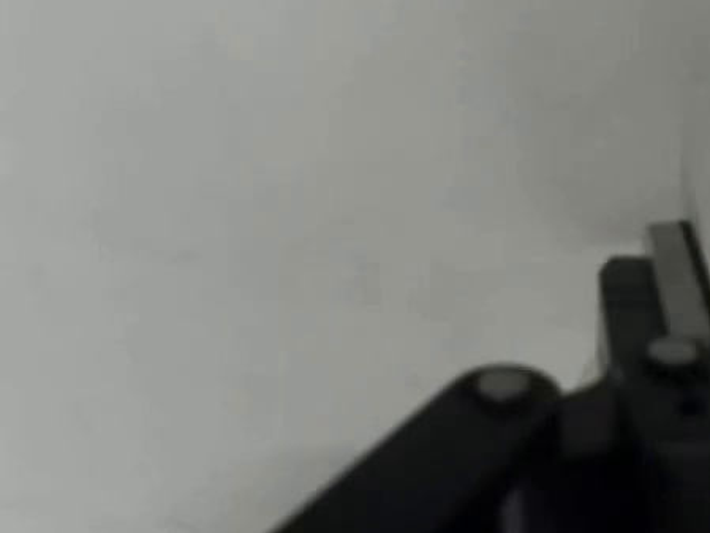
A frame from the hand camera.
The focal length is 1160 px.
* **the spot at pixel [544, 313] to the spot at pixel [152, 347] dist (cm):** 10.5
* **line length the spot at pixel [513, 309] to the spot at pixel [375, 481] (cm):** 20.2
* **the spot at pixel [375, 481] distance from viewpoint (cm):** 11.0
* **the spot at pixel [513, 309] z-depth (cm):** 30.8
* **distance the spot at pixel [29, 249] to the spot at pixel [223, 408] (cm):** 6.7
